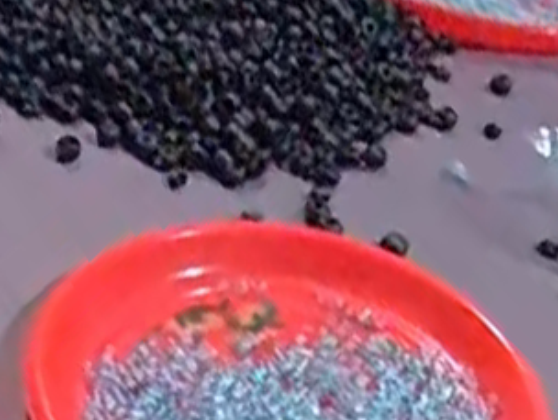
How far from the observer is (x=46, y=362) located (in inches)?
19.67

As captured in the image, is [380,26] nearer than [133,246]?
No

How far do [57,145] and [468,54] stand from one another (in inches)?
13.11

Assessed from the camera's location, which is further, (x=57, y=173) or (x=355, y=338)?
(x=57, y=173)

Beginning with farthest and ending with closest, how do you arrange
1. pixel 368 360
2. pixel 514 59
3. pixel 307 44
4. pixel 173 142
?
1. pixel 514 59
2. pixel 307 44
3. pixel 173 142
4. pixel 368 360

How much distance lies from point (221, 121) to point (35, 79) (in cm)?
12.3

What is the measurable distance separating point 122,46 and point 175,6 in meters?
0.06

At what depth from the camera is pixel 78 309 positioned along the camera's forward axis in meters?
0.54

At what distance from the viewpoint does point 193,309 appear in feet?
1.87

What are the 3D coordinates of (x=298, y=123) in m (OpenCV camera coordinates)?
(0.012, -0.054, 0.716)

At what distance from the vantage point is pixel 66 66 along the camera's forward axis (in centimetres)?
71.4

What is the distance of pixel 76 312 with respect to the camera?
1.752 ft

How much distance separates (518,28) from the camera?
915 mm

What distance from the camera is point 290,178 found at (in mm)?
684

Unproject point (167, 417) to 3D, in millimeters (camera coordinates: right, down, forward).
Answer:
(-48, 90, 499)

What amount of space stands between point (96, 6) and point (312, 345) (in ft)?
1.07

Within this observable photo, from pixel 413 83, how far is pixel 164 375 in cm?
35.4

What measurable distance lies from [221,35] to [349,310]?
0.829 feet

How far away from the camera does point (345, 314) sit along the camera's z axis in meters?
0.58

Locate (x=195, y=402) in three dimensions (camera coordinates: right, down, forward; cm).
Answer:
(-3.7, 8.6, 51.0)

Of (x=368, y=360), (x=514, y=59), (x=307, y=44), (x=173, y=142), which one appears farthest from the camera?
(x=514, y=59)

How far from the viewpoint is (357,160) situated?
71.9 cm

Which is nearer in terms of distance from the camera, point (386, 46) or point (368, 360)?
point (368, 360)
